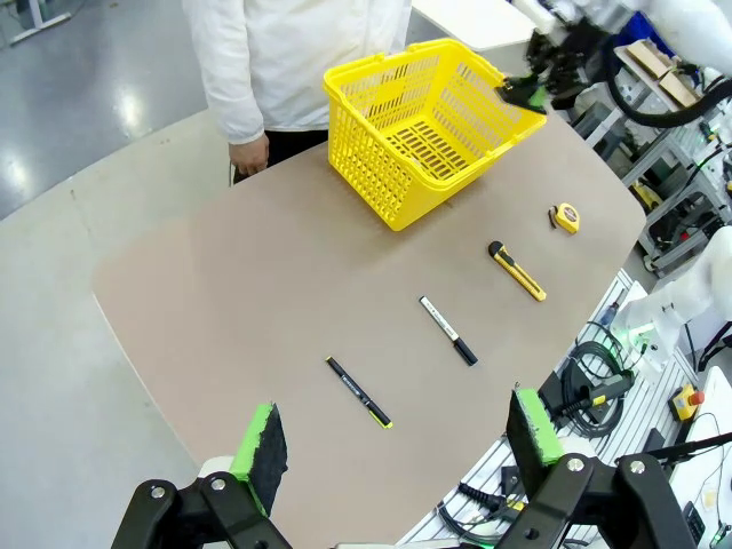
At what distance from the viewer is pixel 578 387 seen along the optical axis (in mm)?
847

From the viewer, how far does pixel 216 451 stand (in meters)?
0.501

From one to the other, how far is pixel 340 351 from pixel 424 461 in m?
0.207

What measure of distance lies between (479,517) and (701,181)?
2076 mm

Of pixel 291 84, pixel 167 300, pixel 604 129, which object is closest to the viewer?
pixel 167 300

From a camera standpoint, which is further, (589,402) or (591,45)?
(589,402)

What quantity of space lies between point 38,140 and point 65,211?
1.845ft

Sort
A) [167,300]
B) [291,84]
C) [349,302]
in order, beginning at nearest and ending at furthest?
[167,300]
[349,302]
[291,84]

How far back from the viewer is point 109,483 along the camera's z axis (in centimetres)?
112.0

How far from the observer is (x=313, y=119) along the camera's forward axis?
2.676 ft

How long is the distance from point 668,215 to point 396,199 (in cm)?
232.4

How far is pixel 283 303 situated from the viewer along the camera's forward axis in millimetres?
607

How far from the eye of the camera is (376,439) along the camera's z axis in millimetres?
567

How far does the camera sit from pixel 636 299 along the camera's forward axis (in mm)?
1010

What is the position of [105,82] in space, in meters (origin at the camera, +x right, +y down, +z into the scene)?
(-1.471, -1.168, 1.727)

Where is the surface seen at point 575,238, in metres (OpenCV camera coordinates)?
(0.454, -0.126, 0.844)

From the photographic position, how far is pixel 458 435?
1.971 feet

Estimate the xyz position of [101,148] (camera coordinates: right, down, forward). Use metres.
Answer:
(-1.289, -0.697, 1.581)

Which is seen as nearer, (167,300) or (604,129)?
(167,300)

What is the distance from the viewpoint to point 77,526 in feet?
3.321

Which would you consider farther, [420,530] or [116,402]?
[116,402]

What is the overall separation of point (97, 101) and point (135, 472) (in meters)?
1.825

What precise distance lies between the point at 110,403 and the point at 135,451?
0.194 meters
